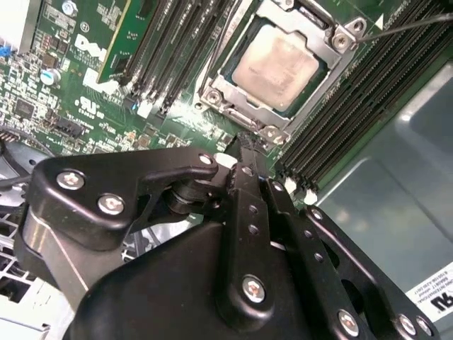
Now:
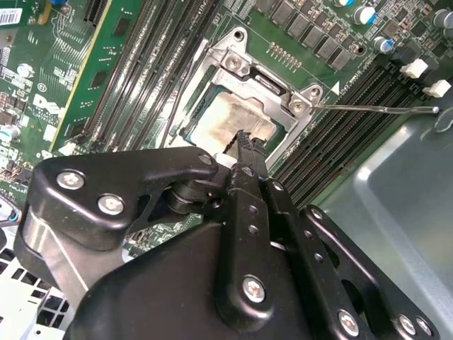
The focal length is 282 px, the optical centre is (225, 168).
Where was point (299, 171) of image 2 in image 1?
[338, 115]
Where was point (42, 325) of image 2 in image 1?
hidden
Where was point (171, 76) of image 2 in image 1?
[215, 11]
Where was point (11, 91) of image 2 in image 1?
[54, 32]
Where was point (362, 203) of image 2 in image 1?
[406, 143]
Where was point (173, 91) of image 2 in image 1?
[215, 26]
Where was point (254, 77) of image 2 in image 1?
[298, 9]
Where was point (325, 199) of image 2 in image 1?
[364, 147]
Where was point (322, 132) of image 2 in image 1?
[364, 71]
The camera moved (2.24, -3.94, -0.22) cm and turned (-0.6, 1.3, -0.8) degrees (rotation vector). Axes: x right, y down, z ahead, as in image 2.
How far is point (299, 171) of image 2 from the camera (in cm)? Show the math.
In image 1: (338, 115)
Lens distortion: small
Corrected for the turn = (338, 115) rotated by (0.6, -1.3, 0.8) degrees = (332, 114)
Shift in y = 114 − 171 = -57 px
Pixels from centre = 114 − 168 = -54 px
Depth = (focal length × move down − pixels from centre × move ahead) ÷ shift = (282 × (-3.94) − (-54) × (-0.22)) ÷ (-57) = (-1111.08 − 11.88) ÷ (-57) = -1122.96 ÷ (-57) = 19.7 cm
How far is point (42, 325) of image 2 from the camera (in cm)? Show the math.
In image 1: hidden, so can't triangulate
Depth by eye ≈ 18.0 cm
